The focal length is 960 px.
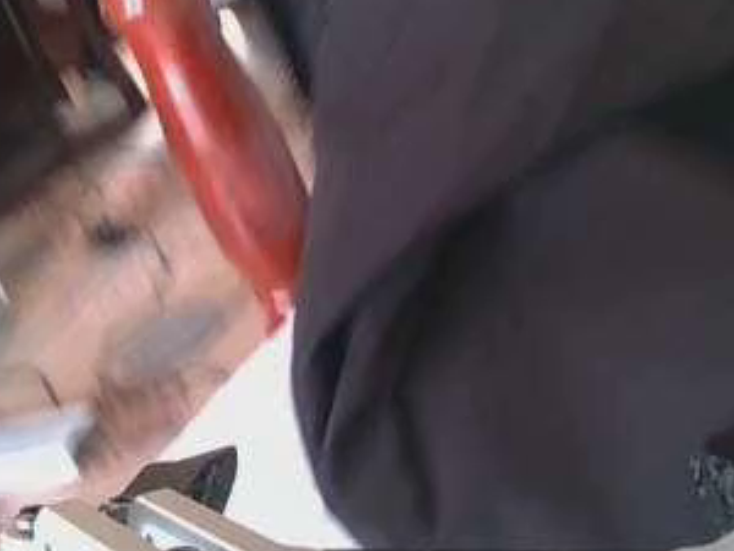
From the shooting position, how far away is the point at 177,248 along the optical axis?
2.485m

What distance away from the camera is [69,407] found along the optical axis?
6.484 feet

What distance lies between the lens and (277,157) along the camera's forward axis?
32.90 inches

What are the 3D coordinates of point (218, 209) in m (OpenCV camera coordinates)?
(-0.128, -0.058, 0.843)

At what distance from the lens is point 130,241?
264.9 centimetres

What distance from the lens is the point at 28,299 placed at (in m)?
2.536

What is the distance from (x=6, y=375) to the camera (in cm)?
221.2

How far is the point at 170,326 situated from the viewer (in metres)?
2.134

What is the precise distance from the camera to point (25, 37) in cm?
333.3

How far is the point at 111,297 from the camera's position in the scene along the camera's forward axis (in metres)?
2.373

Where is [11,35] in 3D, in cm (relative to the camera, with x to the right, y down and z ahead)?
(-120.9, -81.8, 329.5)
